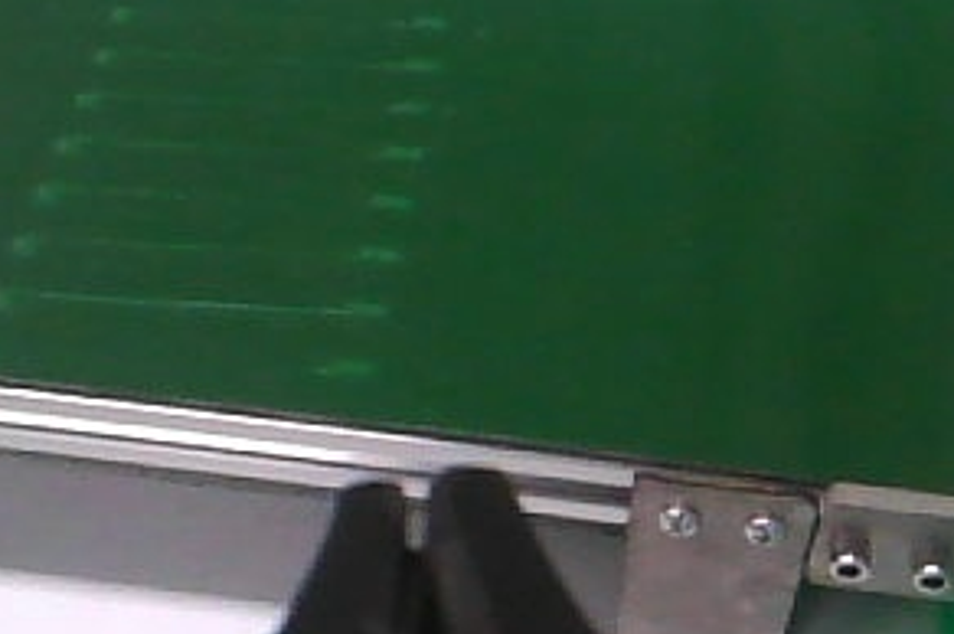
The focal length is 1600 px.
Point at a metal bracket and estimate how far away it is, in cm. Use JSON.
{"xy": [717, 550], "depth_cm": 30.1}
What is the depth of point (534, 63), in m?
0.370
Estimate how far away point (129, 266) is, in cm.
32.6
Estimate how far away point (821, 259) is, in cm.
32.7
